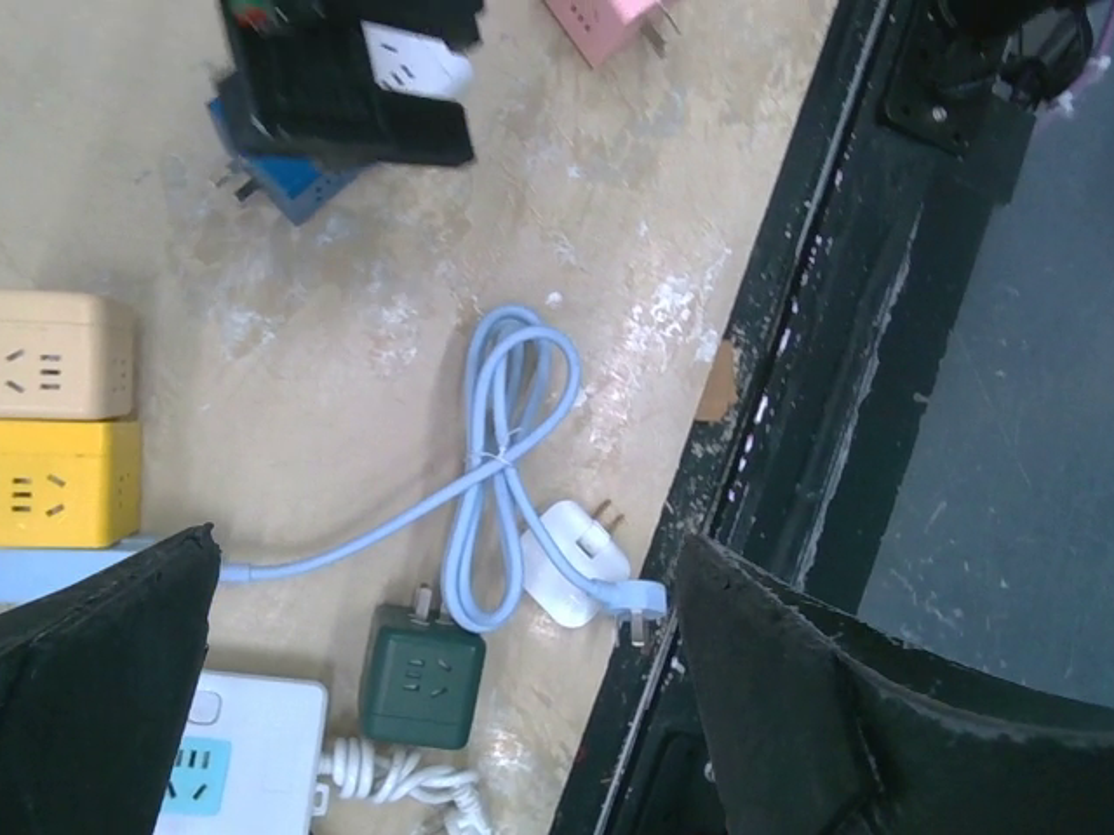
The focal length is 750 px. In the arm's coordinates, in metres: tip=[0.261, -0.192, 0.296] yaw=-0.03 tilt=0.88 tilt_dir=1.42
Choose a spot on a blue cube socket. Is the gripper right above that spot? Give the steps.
Blue cube socket: pixel (288, 178)
Going straight down, the gripper lands at: (392, 477)
Gap right in the picture ≈ -0.054 m
Gap up in the picture ≈ 0.145 m
Picture right, in the arm's axes = (cos(yaw), sin(yaw)) = (cos(-0.03), sin(-0.03)) = (1.000, -0.030)
Picture up, in the arm's axes = (-sin(yaw), cos(yaw)) = (0.030, 1.000)
Move = gap right × picture right + gap up × picture up = -0.054 × (1.000, -0.030) + 0.145 × (0.030, 1.000) = (-0.050, 0.147) m
Goal = tip + move = (0.261, -0.192) + (-0.050, 0.147) = (0.211, -0.045) m
Length of the move = √((-0.050)² + 0.147²) = 0.155 m
Lined up (within 0.02 m)? 0.155 ≥ 0.02, so no
